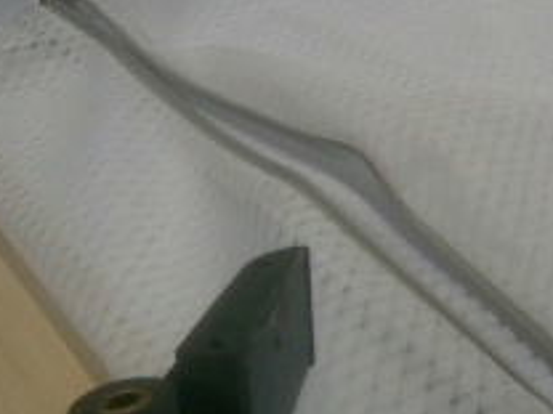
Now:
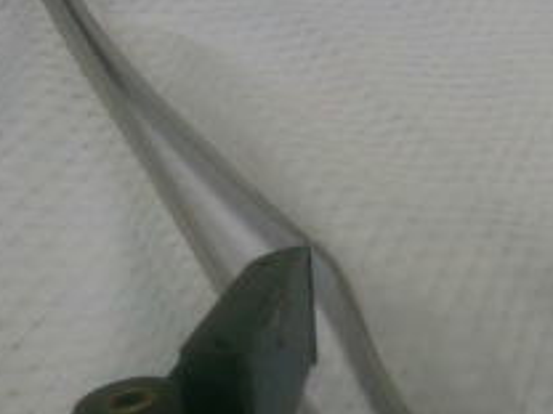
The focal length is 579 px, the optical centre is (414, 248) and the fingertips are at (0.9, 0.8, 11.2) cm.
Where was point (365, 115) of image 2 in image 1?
[362, 68]
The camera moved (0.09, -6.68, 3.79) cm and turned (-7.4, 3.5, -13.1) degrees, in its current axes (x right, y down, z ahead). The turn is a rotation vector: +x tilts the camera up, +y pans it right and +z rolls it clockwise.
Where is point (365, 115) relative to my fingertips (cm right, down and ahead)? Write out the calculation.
Same point in image 1: (362, 68)
Lens distortion: small
With the camera's turn undone = (362, 68) rotated by (7.4, -3.5, 13.1) degrees = (376, -30)
Parallax in y = -30 − 115 = -145 px
Pixels from centre = -30 − 248 = -278 px
Depth = (focal length × move down − pixels from centre × move ahead) / parallax = (579 × (-6.68) − (-278) × 3.79) / (-145) = (-3867.72 − (-1053.62)) / (-145) = -2814.1 / (-145) = 19.4 cm
Right of the camera = (x − centre x) × depth / focal length = (365 − 414) × 19.4 / 579 = -1.6 cm
Down from the camera = (y − centre y) × depth / focal length = (115 − 248) × 19.4 / 579 = -4.5 cm
From the fingertips = (right, down, depth) − fingertips = (-1.6, -4.5, 19.4) − (0.9, 0.8, 11.2) = (-2.5, -5.3, 8.2) cm
Is that point where the fingertips would close? no
